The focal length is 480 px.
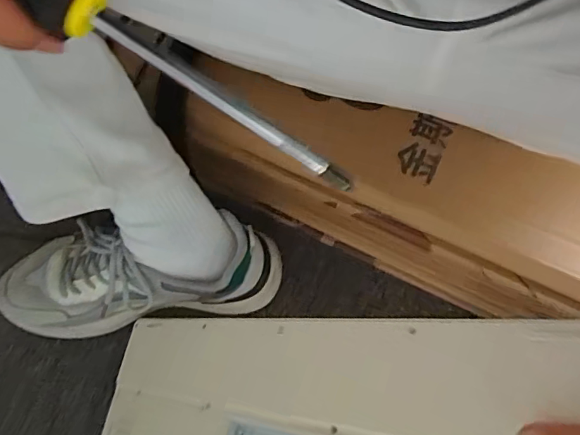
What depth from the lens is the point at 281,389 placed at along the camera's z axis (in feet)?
1.076

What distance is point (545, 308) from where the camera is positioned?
42.3 cm

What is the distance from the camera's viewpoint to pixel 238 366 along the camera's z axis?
361 mm

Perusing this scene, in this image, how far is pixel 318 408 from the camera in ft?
0.994

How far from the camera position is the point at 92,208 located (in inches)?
14.37

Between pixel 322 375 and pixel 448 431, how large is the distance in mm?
83

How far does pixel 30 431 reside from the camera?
440 mm

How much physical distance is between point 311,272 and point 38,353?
0.963ft

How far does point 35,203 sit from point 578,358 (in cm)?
36.3

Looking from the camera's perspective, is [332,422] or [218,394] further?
[218,394]

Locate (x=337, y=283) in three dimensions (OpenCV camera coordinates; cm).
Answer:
(4.8, 6.9, 51.7)

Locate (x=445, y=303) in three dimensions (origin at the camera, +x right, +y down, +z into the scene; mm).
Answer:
(155, 86, 506)

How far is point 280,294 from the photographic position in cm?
50.0

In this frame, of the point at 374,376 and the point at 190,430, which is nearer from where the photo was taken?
the point at 374,376

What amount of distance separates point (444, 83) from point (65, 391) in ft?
1.436

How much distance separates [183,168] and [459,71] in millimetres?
216

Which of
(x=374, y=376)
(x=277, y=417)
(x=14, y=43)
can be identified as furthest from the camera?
(x=277, y=417)

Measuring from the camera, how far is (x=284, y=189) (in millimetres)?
472

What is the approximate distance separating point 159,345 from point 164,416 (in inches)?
2.85

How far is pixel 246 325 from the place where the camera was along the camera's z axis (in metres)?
0.370

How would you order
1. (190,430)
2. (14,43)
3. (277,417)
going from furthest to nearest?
(190,430) → (277,417) → (14,43)

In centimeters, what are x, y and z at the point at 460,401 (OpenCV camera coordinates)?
(8.6, 9.4, 25.9)
